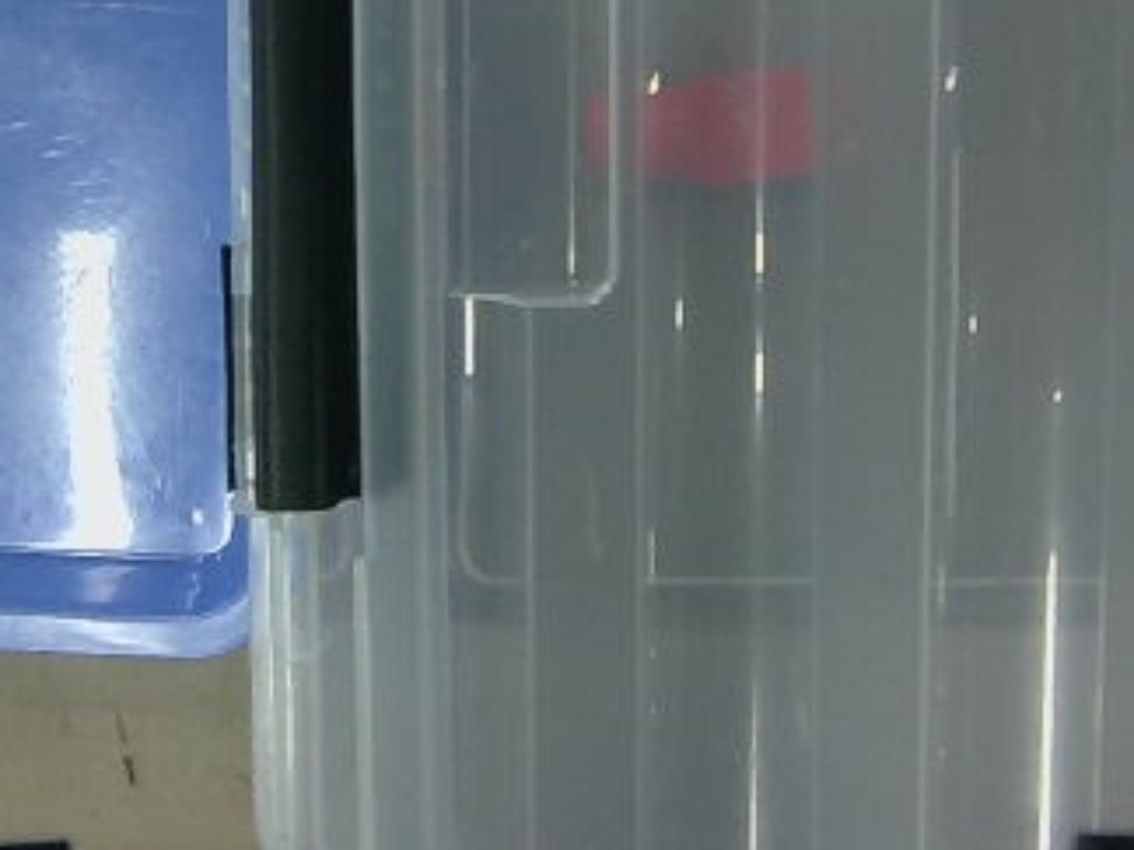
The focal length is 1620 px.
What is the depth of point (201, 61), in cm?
50.1
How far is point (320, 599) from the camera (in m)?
0.34
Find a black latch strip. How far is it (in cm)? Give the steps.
Pixel: (302, 397)
Edge pixels: (254, 72), (352, 71)
Size in the image = sqrt((352 - 254)^2 + (72 - 71)^2) = 98 px
Actual size ≈ 2.0 cm
Distance = focal length * actual size / size in the image = 1620 * 2.0 / 98 = 33.1 cm
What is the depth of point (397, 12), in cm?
33.1
